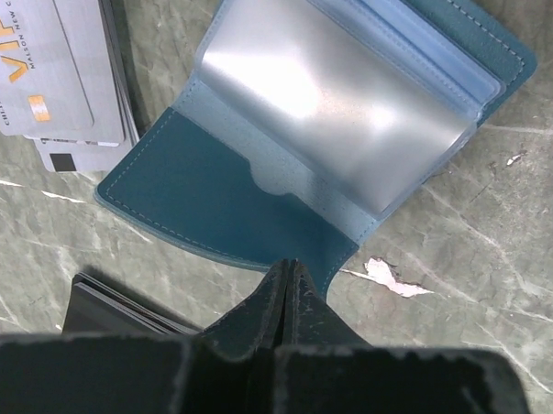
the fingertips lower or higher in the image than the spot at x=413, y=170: lower
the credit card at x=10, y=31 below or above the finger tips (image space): above
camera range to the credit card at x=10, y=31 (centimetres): 16.5
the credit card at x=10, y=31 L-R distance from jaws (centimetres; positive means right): -12.0
